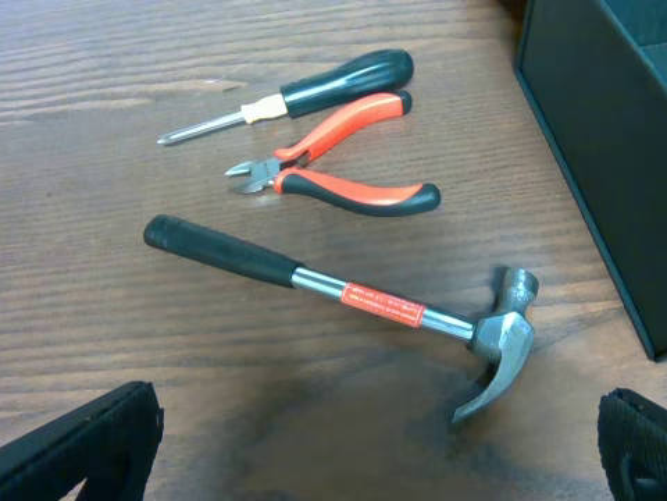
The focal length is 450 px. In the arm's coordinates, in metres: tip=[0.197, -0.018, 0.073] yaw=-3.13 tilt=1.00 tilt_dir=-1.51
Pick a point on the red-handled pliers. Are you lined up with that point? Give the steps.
Red-handled pliers: at (277, 173)
Going straight down, the gripper lands at: (395, 457)
Error right in the picture ≈ -0.058 m
Error up in the picture ≈ 0.132 m
Picture right, in the arm's axes = (cos(yaw), sin(yaw)) = (cos(-3.13), sin(-3.13)) = (-1.000, -0.012)
Picture up, in the arm's axes = (-sin(yaw), cos(yaw)) = (0.012, -1.000)
Move = error right × picture right + error up × picture up = -0.058 × (-1.000, -0.012) + 0.132 × (0.012, -1.000) = (0.060, -0.131) m
New position = tip + move = (0.197, -0.018) + (0.060, -0.131) = (0.257, -0.149) m
Length of the move = √(0.060² + (-0.131)²) = 0.144 m
Lined up (within 0.02 m)? 0.144 ≥ 0.02, so no
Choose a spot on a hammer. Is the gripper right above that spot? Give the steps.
Hammer: at (496, 334)
Going straight down, the gripper lands at: (395, 457)
Error right in the picture ≈ 0.039 m
Error up in the picture ≈ 0.042 m
Picture right, in the arm's axes = (cos(yaw), sin(yaw)) = (cos(-3.13), sin(-3.13)) = (-1.000, -0.012)
Picture up, in the arm's axes = (-sin(yaw), cos(yaw)) = (0.012, -1.000)
Move = error right × picture right + error up × picture up = 0.039 × (-1.000, -0.012) + 0.042 × (0.012, -1.000) = (-0.038, -0.042) m
New position = tip + move = (0.197, -0.018) + (-0.038, -0.042) = (0.159, -0.060) m
Length of the move = √((-0.038)² + (-0.042)²) = 0.057 m
Lined up (within 0.02 m)? 0.057 ≥ 0.02, so no
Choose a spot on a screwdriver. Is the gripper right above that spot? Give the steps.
Screwdriver: at (380, 70)
Going straight down, the gripper lands at: (395, 457)
Error right in the picture ≈ -0.006 m
Error up in the picture ≈ 0.195 m
Picture right, in the arm's axes = (cos(yaw), sin(yaw)) = (cos(-3.13), sin(-3.13)) = (-1.000, -0.012)
Picture up, in the arm's axes = (-sin(yaw), cos(yaw)) = (0.012, -1.000)
Move = error right × picture right + error up × picture up = -0.006 × (-1.000, -0.012) + 0.195 × (0.012, -1.000) = (0.008, -0.195) m
New position = tip + move = (0.197, -0.018) + (0.008, -0.195) = (0.205, -0.213) m
Length of the move = √(0.008² + (-0.195)²) = 0.195 m
Lined up (within 0.02 m)? 0.195 ≥ 0.02, so no
